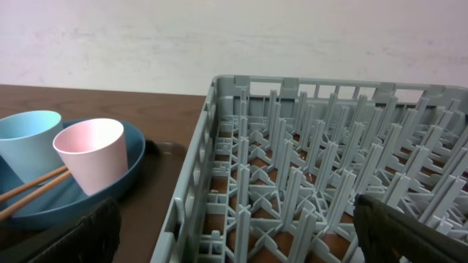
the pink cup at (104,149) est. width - 7 cm
